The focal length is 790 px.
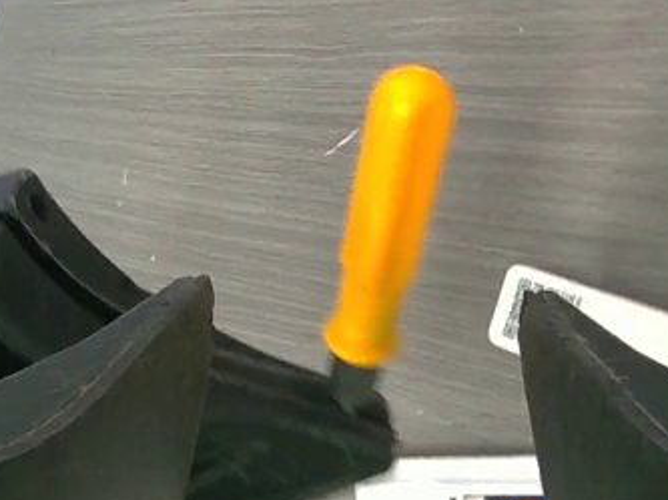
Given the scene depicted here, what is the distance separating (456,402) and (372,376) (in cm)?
16.4

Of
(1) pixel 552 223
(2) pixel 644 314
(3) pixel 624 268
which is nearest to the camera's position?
(2) pixel 644 314

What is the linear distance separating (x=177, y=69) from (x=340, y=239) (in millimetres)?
186

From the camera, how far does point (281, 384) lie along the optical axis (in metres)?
0.21

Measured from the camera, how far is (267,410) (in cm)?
20.0

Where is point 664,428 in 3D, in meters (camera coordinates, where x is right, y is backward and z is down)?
(0.033, -0.078, 0.018)

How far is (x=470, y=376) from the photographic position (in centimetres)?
35.4

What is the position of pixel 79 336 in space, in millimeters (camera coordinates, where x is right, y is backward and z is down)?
(-57, -183, 19)

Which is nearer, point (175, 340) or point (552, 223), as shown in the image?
point (175, 340)

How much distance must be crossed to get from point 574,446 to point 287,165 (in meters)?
0.35

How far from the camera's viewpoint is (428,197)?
0.17 m

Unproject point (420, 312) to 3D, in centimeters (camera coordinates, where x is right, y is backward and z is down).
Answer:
(4.1, -37.5, 2.9)

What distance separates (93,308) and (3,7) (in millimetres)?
577

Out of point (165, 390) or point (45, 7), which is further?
point (45, 7)

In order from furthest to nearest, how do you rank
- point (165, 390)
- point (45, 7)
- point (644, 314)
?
point (45, 7) > point (644, 314) > point (165, 390)

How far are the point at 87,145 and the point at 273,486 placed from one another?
0.41 metres

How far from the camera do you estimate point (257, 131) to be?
45.9cm

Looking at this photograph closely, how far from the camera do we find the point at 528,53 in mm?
354

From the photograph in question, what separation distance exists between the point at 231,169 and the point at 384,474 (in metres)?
0.28

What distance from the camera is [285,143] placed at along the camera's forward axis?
17.48 inches

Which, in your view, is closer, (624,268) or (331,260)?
(624,268)

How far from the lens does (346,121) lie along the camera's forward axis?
1.371 ft

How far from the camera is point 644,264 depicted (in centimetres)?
31.0
